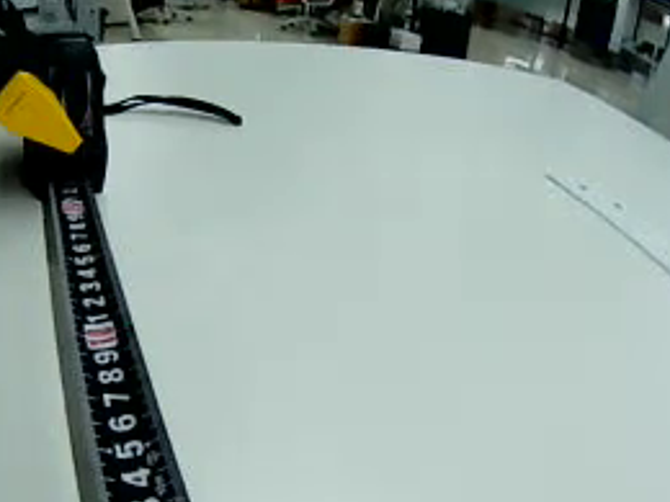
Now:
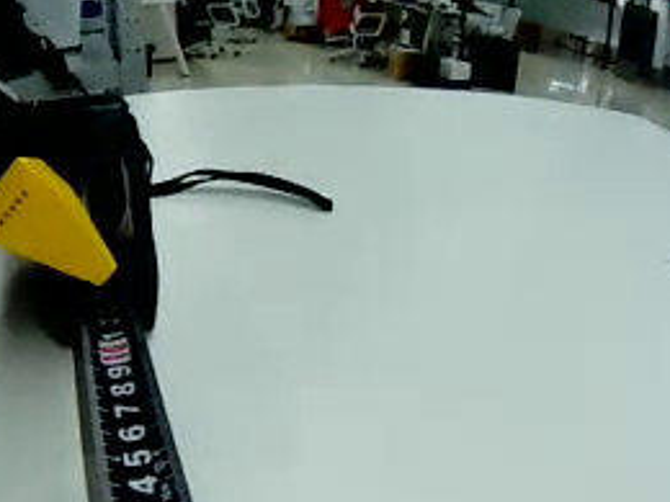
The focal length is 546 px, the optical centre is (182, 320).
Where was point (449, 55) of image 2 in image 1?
[401, 26]
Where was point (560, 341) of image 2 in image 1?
[412, 213]
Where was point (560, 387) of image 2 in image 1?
[404, 237]
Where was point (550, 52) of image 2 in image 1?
[505, 30]
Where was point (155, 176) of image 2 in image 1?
[108, 100]
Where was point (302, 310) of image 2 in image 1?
[209, 185]
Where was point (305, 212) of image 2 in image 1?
[221, 129]
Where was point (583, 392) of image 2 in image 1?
[424, 242]
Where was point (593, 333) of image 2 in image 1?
[444, 211]
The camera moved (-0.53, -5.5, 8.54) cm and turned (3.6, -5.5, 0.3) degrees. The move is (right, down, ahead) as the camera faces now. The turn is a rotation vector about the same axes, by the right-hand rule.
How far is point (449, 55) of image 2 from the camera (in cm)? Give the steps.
In image 1: (401, 26)
Lens distortion: too large to triangulate
Estimated depth ~ 382.6 cm
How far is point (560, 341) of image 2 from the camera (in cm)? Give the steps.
In image 1: (412, 213)
Lens distortion: too large to triangulate
Estimated depth ~ 20.2 cm
